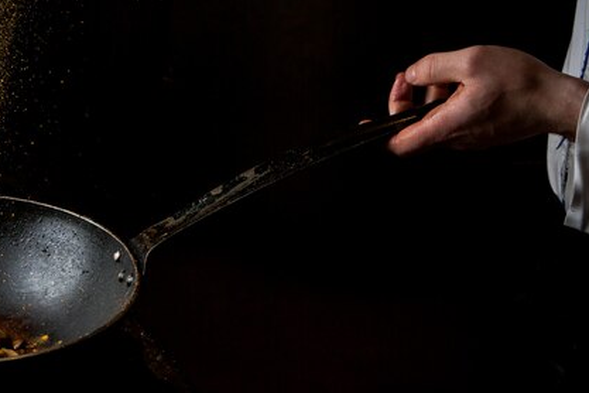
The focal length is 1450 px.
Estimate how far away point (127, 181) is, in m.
1.736
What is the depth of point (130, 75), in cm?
169.6
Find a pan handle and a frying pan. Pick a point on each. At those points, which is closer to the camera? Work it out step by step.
Pan handle: at (274, 176), depth ≈ 107.6 cm
Frying pan: at (3, 260), depth ≈ 120.4 cm
Compare the depths: 107.6 < 120.4
Closer to the camera: pan handle
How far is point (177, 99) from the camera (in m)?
1.756
